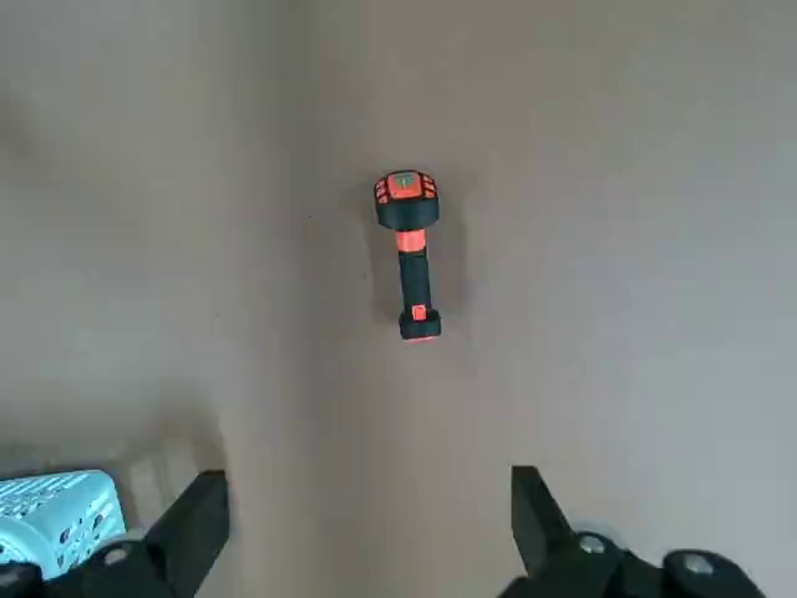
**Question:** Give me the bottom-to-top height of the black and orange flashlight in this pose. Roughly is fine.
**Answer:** I'd say 9 cm.

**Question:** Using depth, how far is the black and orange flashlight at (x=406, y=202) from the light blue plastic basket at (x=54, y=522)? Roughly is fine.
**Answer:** Best guess: 53 cm.

